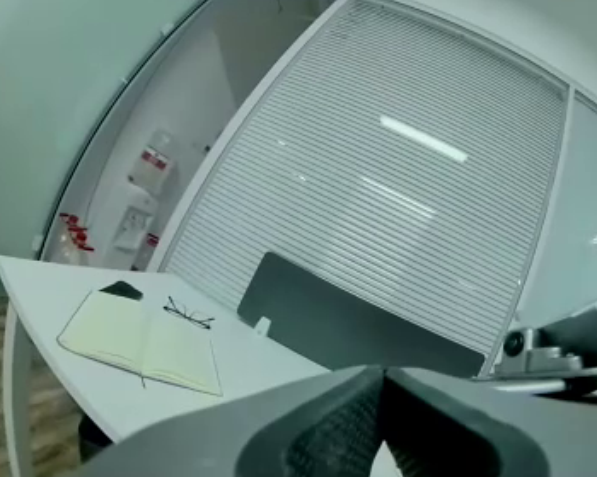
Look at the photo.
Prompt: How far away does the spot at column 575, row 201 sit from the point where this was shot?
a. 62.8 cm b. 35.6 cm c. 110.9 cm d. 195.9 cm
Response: a.

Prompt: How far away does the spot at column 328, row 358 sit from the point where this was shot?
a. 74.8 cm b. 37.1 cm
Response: a.

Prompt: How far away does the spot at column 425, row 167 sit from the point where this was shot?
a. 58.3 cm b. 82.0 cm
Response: b.

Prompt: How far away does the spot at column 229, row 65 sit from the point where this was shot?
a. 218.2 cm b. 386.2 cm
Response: a.

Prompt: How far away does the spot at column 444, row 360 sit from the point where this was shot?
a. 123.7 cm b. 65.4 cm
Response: b.

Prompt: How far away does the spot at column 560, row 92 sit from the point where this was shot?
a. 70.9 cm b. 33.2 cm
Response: a.

